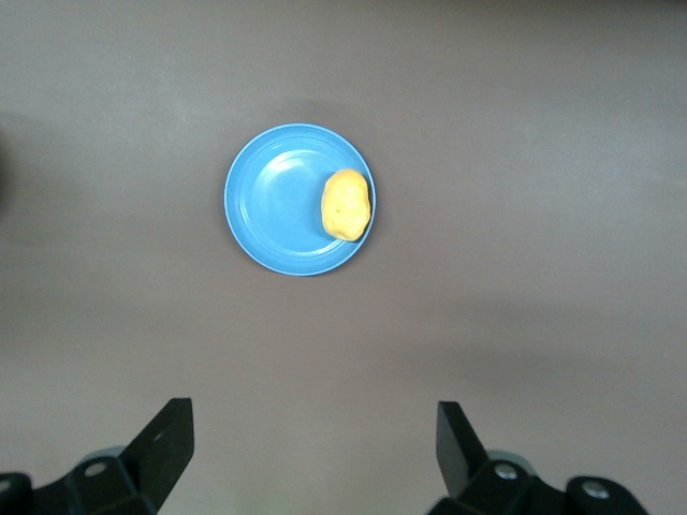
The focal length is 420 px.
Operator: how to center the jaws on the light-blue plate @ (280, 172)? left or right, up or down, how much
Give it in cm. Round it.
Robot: 7 centimeters to the left, 13 centimeters up
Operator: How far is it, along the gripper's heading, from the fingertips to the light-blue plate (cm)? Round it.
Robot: about 42 centimeters
